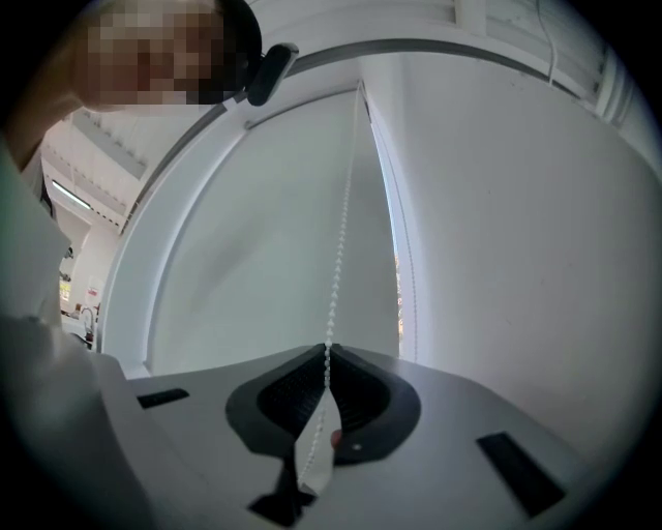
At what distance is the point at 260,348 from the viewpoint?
22.2cm

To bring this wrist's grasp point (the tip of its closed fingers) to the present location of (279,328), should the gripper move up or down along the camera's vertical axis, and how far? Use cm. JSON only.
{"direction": "down", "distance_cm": 4.3}

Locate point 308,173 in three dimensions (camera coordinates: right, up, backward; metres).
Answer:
(-0.053, 0.221, -0.336)

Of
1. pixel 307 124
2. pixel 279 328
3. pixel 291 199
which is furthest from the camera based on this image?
pixel 307 124

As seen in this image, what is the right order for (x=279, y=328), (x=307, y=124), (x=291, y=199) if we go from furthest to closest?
(x=307, y=124), (x=291, y=199), (x=279, y=328)

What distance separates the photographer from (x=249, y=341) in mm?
231

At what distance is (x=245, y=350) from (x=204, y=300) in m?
0.171

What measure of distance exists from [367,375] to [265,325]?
21.3 cm

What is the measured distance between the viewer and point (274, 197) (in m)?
0.338

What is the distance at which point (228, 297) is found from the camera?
0.899 ft

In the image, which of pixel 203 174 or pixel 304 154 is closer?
pixel 304 154

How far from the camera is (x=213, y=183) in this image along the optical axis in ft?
1.743

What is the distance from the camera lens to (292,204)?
310 mm

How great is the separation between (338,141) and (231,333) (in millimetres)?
532

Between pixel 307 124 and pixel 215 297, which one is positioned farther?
pixel 307 124

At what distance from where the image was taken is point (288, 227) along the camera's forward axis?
0.289 meters

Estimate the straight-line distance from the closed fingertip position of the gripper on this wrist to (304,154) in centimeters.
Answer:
46.6

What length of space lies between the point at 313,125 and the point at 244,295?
62.1 cm

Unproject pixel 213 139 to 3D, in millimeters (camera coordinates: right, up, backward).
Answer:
(-633, 685, -578)

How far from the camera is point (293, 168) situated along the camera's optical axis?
14.36 inches

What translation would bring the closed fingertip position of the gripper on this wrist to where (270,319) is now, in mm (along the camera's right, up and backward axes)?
(-90, -32, -127)

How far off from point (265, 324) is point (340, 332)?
0.124 metres

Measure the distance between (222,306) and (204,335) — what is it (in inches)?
3.35

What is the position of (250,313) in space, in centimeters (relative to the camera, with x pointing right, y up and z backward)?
(-14.0, -8.1, -24.7)

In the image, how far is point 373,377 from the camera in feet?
0.204

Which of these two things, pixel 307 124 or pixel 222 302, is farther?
pixel 307 124
